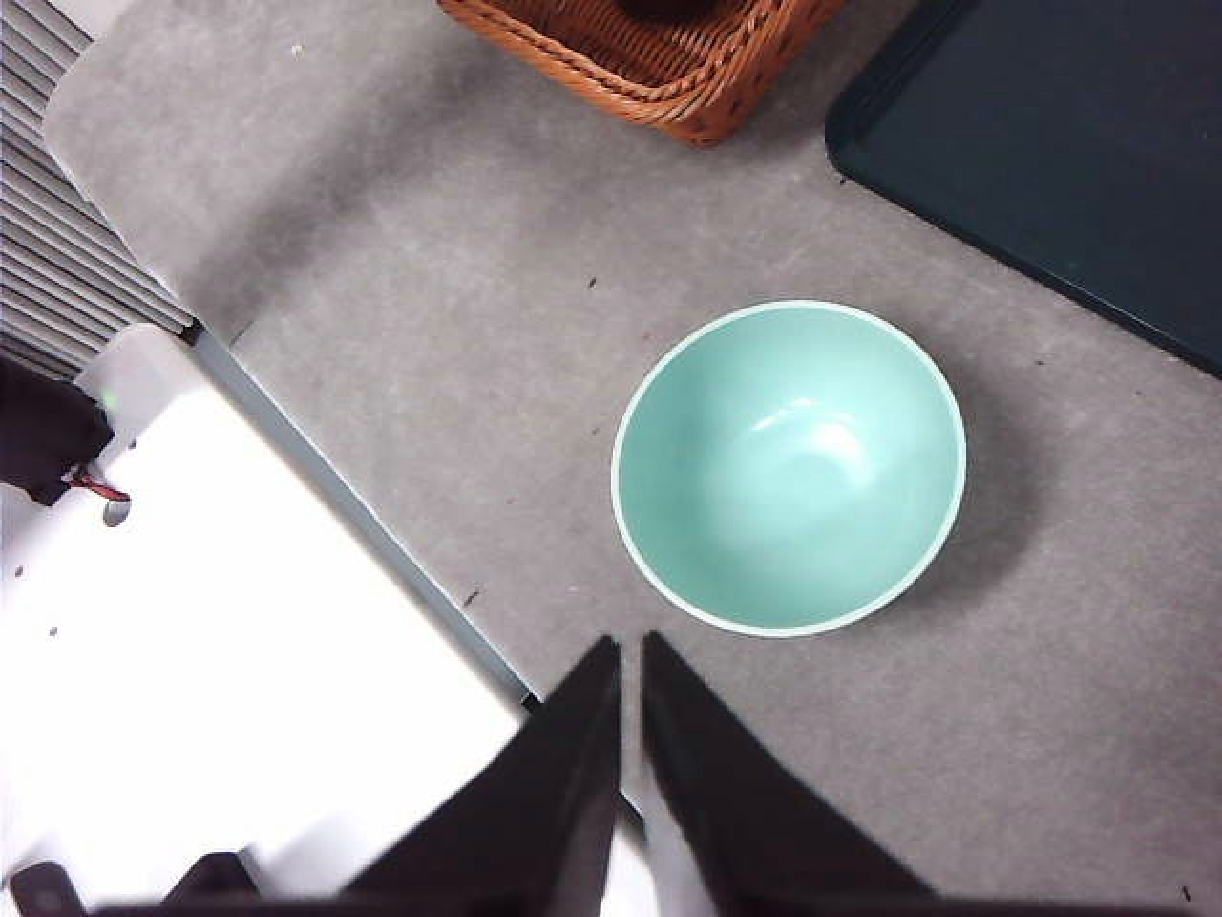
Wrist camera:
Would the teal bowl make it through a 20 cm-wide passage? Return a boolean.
true
